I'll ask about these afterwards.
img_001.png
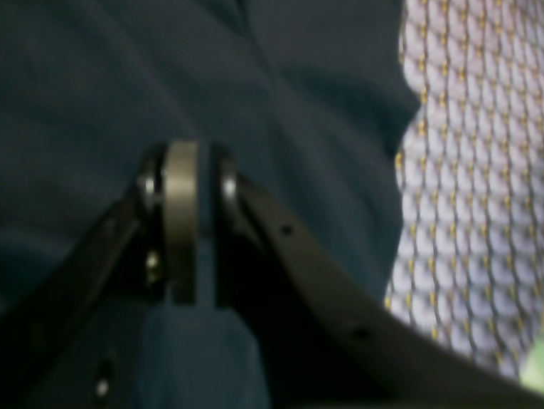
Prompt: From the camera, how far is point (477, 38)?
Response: Approximately 0.37 m.

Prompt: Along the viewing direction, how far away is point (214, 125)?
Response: Approximately 0.20 m.

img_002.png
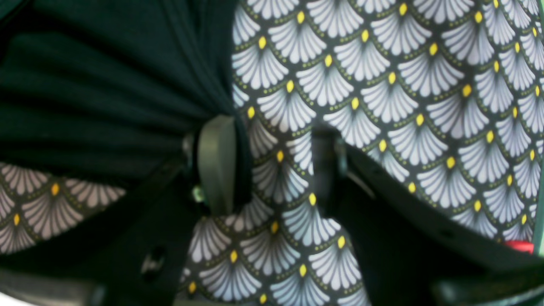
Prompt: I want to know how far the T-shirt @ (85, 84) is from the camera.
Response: Approximately 0.11 m.

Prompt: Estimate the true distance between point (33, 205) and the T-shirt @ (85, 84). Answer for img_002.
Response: Approximately 0.07 m.

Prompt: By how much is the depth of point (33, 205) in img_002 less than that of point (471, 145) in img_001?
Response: 0.25 m.

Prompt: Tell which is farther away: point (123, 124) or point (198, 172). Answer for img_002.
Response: Point (123, 124).

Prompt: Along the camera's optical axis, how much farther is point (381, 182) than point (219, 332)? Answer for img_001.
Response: Approximately 0.08 m.

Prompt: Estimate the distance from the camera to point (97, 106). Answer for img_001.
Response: Approximately 0.16 m.

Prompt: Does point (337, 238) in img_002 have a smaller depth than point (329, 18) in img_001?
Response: Yes.

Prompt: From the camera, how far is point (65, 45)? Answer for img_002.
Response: Approximately 0.11 m.

